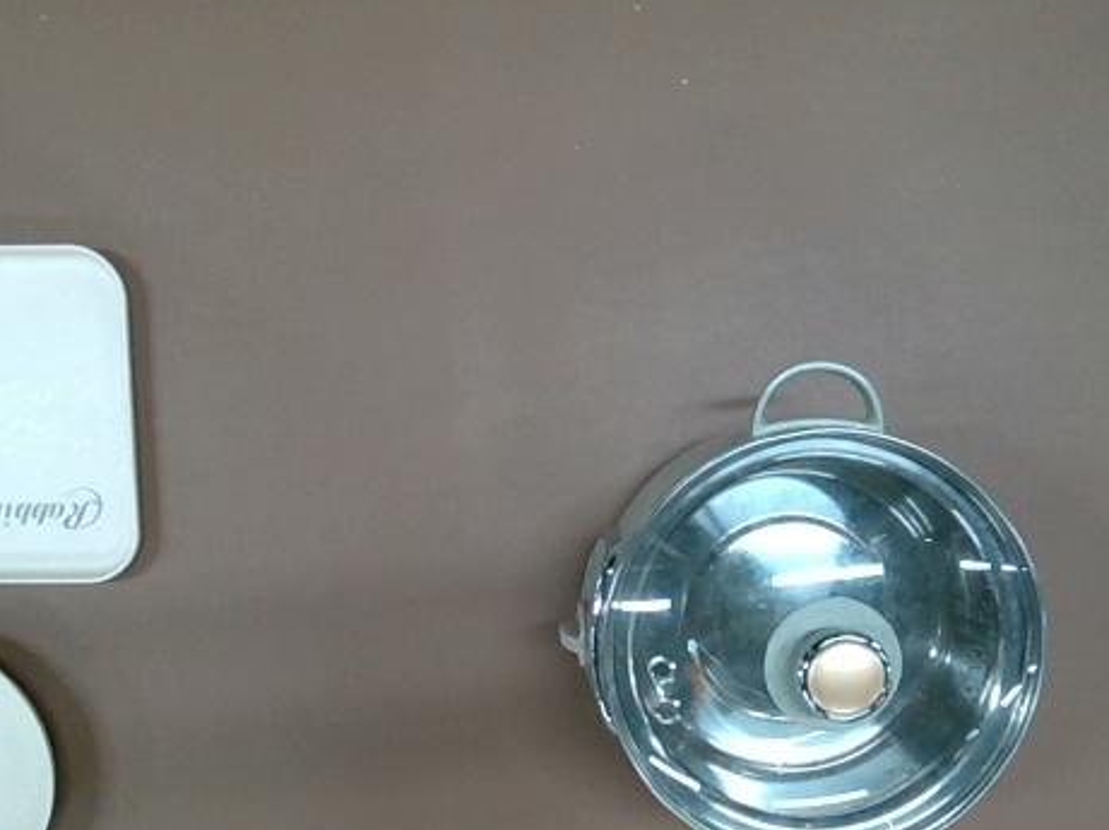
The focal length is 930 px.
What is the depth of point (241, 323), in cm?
61.4
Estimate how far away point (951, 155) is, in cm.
60.5
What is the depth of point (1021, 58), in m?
0.598
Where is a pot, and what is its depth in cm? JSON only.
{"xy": [821, 677], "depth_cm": 45.7}
